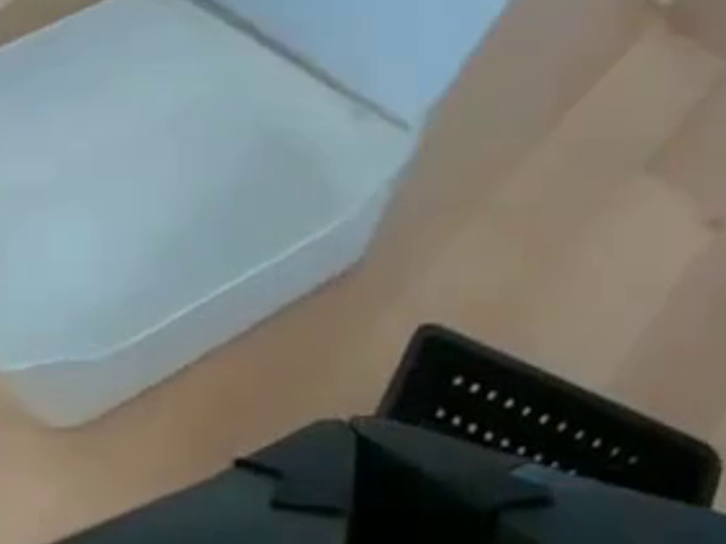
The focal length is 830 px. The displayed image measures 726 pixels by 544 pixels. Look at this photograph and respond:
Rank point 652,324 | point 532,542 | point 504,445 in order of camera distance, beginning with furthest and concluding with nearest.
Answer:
point 652,324, point 504,445, point 532,542

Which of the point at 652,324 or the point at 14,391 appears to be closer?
the point at 14,391

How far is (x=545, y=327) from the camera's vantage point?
420mm

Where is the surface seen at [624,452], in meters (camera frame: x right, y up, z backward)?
(0.096, -0.068, -0.320)

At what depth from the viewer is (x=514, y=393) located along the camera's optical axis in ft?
1.052

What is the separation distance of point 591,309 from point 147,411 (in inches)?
8.78

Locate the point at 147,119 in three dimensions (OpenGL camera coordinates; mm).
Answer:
(-115, 81, -437)

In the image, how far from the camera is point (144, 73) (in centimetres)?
44.8

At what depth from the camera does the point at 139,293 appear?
38.8 centimetres

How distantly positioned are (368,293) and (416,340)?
108 mm

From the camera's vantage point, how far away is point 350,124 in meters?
0.456

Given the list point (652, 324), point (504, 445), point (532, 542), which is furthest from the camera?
point (652, 324)

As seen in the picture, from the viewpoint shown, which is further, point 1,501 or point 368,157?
point 368,157

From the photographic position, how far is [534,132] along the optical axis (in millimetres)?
483

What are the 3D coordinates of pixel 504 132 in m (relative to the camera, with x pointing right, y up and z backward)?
(0.076, 0.077, -0.480)

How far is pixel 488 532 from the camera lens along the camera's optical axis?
2.63 inches

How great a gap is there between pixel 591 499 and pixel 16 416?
33.6 cm

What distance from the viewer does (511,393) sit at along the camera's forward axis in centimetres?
32.1

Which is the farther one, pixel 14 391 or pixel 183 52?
pixel 183 52

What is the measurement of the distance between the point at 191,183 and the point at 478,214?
15.1 cm

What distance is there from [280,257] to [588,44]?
263 millimetres

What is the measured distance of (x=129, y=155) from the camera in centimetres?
42.5

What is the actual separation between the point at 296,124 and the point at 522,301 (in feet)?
0.496
